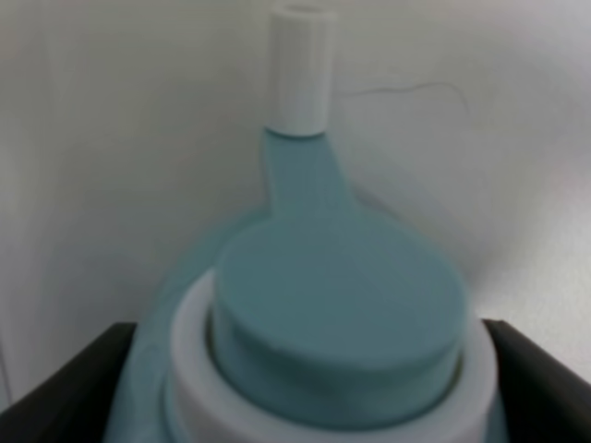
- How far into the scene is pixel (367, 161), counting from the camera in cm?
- 12.4 cm
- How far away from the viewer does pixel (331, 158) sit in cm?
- 12.5 cm
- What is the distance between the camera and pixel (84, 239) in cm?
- 13.8 cm
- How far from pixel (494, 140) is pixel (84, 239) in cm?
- 9.8 cm
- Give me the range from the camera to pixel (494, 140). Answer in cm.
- 12.0 cm
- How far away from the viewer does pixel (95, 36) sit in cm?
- 12.5 cm
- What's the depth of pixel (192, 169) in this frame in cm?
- 13.0 cm
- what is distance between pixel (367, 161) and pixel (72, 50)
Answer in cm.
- 7.0 cm
